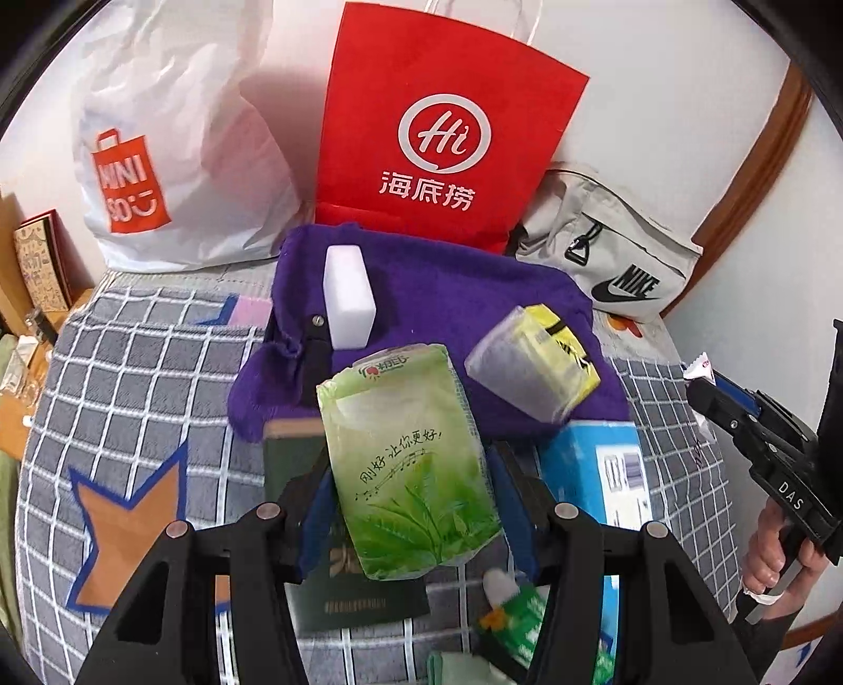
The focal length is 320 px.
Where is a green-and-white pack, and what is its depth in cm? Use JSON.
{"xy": [408, 462], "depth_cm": 9.6}
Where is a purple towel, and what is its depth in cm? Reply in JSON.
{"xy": [446, 293], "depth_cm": 34.0}
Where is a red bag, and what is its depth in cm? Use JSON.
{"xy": [446, 117], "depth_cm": 22.4}
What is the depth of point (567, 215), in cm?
33.4
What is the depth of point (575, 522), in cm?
6.9
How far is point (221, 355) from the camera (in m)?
0.237
